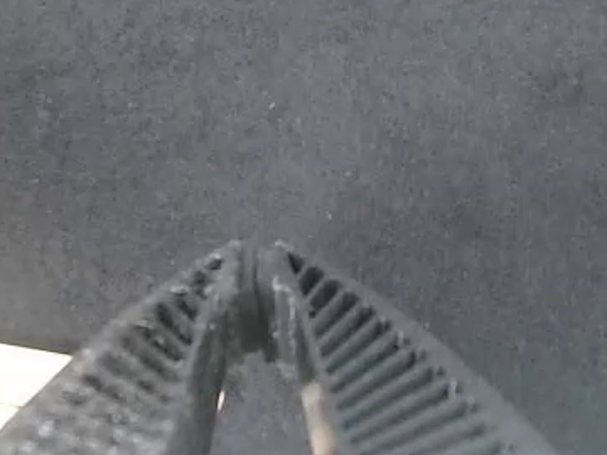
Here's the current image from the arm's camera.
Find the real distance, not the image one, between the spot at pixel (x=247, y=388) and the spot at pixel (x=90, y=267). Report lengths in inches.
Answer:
about 1.7 inches
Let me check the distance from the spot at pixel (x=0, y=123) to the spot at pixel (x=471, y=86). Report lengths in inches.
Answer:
about 4.1 inches
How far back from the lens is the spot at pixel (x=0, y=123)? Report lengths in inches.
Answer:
about 6.6 inches
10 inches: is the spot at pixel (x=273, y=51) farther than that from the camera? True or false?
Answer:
false
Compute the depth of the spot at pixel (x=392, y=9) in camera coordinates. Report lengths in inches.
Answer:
about 6.7 inches
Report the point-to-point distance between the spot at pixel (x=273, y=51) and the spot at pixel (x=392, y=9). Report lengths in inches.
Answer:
about 1.1 inches
